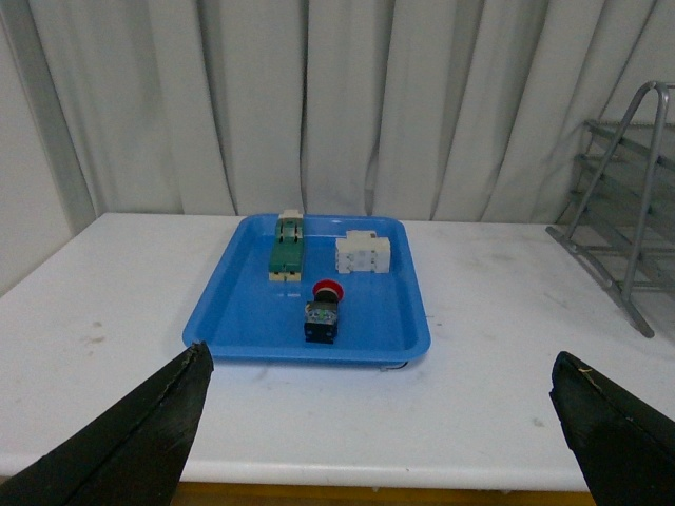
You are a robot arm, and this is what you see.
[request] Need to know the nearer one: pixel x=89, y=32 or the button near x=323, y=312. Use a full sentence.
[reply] Of pixel x=89, y=32 and the button near x=323, y=312, the camera is closer to the button near x=323, y=312.
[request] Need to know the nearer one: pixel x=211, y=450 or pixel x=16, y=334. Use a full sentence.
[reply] Of pixel x=211, y=450 and pixel x=16, y=334, the camera is closer to pixel x=211, y=450.
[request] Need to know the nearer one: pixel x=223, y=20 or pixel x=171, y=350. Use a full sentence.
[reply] Of pixel x=223, y=20 and pixel x=171, y=350, the camera is closer to pixel x=171, y=350.
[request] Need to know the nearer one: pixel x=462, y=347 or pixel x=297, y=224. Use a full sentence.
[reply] Of pixel x=462, y=347 and pixel x=297, y=224, the camera is closer to pixel x=462, y=347.
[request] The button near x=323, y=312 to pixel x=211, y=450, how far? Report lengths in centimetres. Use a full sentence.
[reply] The 3D distance between the button near x=323, y=312 and pixel x=211, y=450 comes to 18.1 cm.
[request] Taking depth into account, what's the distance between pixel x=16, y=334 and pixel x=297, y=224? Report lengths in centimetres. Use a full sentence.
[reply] From pixel x=16, y=334 to pixel x=297, y=224 it is 37.6 cm.
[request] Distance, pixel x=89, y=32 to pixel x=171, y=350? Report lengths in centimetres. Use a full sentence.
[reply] Pixel x=89, y=32 and pixel x=171, y=350 are 46.6 cm apart.
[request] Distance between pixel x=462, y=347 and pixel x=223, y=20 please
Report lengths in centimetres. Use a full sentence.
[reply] The actual distance between pixel x=462, y=347 and pixel x=223, y=20 is close to 52.5 cm.
